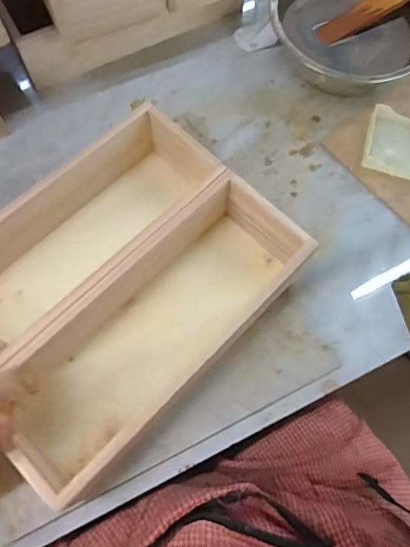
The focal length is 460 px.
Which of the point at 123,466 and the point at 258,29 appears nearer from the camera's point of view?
the point at 123,466

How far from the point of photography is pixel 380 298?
16.74 inches

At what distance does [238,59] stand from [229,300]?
29.6 cm

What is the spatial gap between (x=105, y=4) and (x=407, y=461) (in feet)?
4.04

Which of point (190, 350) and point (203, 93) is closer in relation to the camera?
point (190, 350)

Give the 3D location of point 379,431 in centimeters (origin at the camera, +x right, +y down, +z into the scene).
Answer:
(46.4, 42.0, 122.8)

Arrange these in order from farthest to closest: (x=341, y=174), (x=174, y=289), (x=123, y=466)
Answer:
(x=341, y=174) > (x=174, y=289) > (x=123, y=466)

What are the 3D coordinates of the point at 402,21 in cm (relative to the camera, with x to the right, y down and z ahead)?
(21.9, -28.0, 50.1)

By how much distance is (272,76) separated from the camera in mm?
515

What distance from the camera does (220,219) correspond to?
0.44 metres

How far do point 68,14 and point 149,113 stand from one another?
106 mm

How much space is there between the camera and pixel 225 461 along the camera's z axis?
1.532 feet

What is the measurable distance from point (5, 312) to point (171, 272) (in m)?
0.15

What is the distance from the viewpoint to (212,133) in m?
0.49

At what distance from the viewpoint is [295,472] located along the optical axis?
0.43m

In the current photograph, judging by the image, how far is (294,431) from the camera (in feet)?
1.54

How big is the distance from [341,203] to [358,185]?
1.07 inches

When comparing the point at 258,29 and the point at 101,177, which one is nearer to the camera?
the point at 101,177

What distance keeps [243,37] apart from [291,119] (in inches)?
4.70

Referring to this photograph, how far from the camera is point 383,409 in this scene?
1.22 meters

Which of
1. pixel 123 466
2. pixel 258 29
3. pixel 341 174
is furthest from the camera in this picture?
pixel 258 29

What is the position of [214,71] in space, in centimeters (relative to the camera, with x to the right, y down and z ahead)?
(1.1, -22.9, 51.9)

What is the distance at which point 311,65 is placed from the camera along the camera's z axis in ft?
1.49
